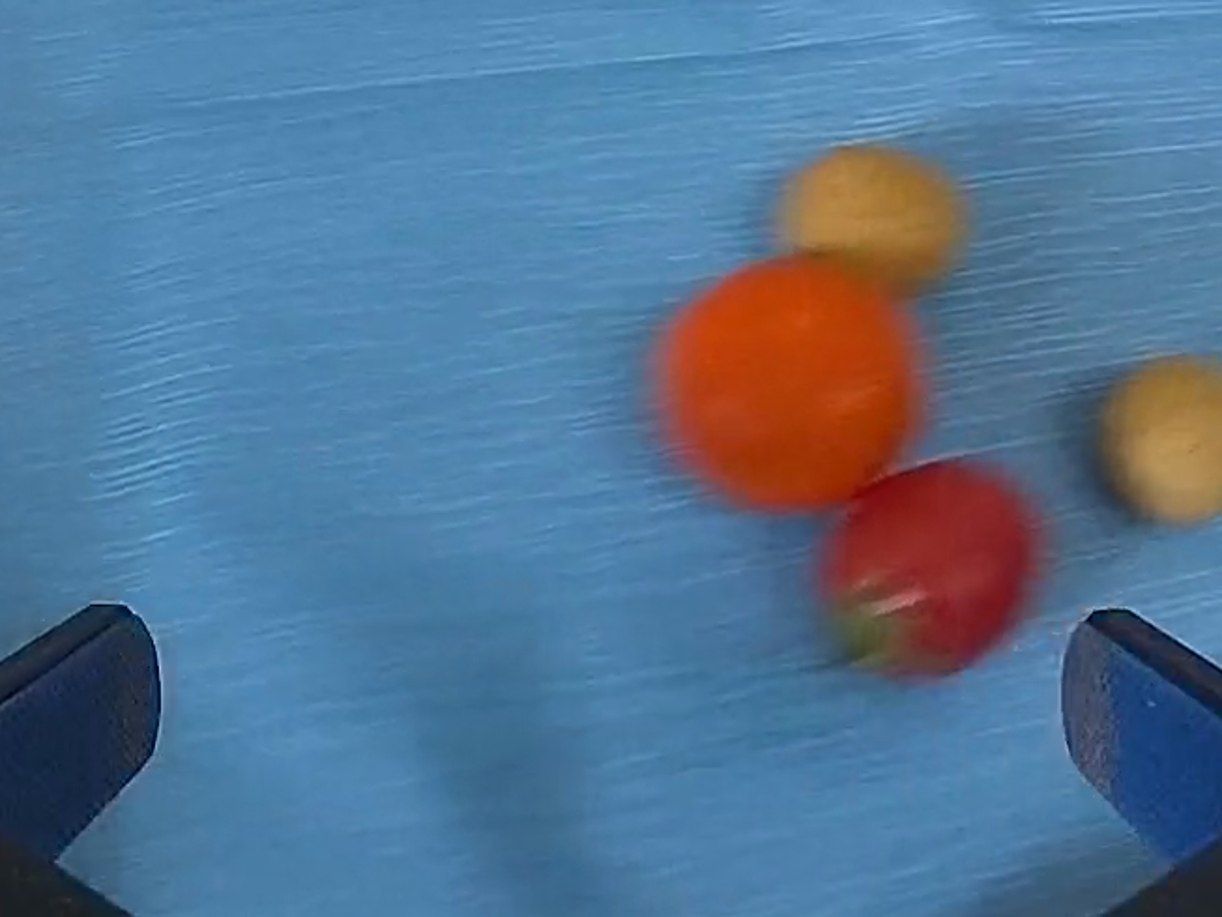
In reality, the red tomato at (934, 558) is 3 centimeters wide.
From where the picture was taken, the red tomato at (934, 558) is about 18 centimeters away.
